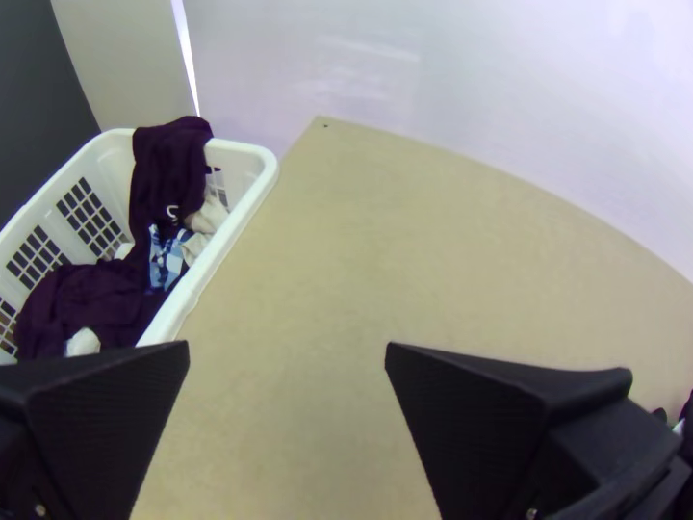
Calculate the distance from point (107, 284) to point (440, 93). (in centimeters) 66.2 centimeters.
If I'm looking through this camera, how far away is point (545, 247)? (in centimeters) 38.2 centimeters.
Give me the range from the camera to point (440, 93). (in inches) 20.4 inches.
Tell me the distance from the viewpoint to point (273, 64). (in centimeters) 57.1 centimeters.
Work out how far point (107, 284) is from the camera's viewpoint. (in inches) 17.6 inches.
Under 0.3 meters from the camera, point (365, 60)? No.
